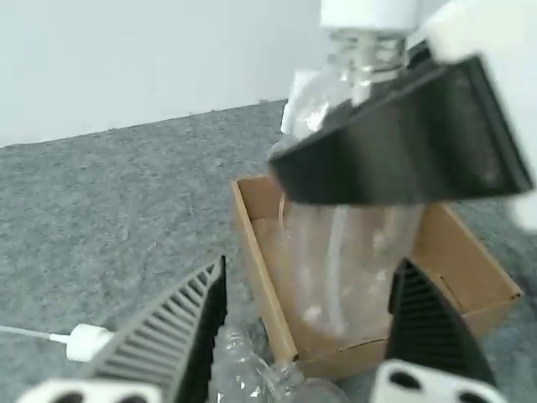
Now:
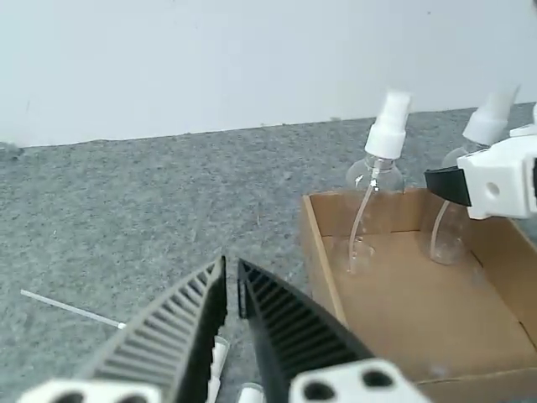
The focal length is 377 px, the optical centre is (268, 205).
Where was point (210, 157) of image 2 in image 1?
[138, 151]
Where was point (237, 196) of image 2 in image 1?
[168, 188]
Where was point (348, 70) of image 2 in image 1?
[271, 50]
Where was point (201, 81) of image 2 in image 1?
[120, 72]
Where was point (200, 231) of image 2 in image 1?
[132, 228]
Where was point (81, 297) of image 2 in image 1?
[7, 314]
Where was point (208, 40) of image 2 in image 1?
[120, 29]
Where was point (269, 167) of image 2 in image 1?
[200, 156]
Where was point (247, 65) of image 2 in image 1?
[166, 52]
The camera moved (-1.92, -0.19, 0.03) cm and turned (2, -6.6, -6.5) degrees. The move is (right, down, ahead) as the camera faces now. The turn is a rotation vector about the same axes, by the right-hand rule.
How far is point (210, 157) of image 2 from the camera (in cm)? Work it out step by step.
Same point in image 1: (138, 151)
Lens distortion: small
With the camera's turn undone = (138, 151) rotated by (-2, 6.6, 6.5) degrees = (191, 154)
Shift in x = 191 - 210 = -19 px
Pixels from centre = 191 - 268 = -77 px
Depth = (focal length * move right - pixels from centre * move ahead) / shift = (377 * (-1.92) - (-77) * 0.03) / (-19) = (-723.84 - (-2.31)) / (-19) = -721.53 / (-19) = 38.0 cm
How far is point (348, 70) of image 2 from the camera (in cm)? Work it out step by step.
Same point in image 1: (271, 50)
Lens distortion: small
With the camera's turn undone = (271, 50) rotated by (-2, 6.6, 6.5) degrees = (331, 67)
Shift in x = 331 - 348 = -17 px
Pixels from centre = 331 - 268 = 63 px
Depth = (focal length * move right - pixels from centre * move ahead) / shift = (377 * (-1.92) - 63 * 0.03) / (-17) = (-723.84 - 1.89) / (-17) = -725.73 / (-17) = 42.7 cm
